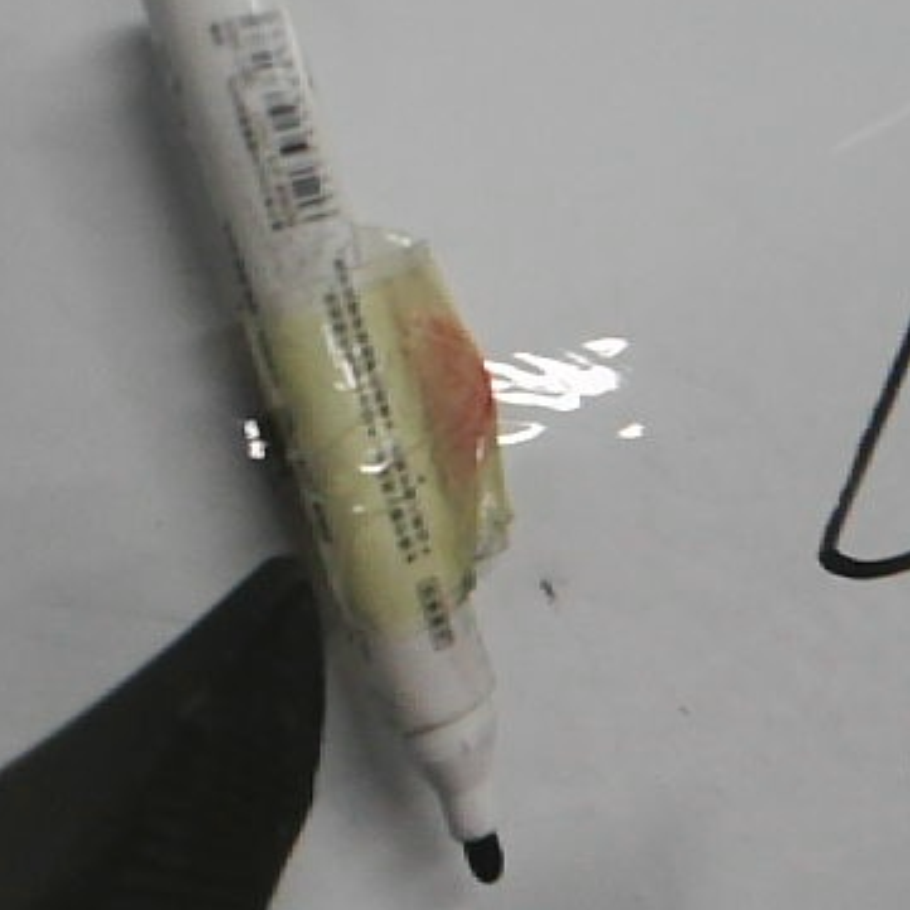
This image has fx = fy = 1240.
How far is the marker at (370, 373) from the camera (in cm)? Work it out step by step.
True size ≈ 2.9 cm
Edge pixels: (264, 410), (472, 339)
Apparent size = √((472 − 264)² + (410 − 339)²) = 220 px
Distance from the camera = focal length × true size / apparent size = 1240 × 2.9 / 220 = 16.3 cm
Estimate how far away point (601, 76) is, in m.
0.18
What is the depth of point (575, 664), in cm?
17.8
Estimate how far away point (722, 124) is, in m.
0.19
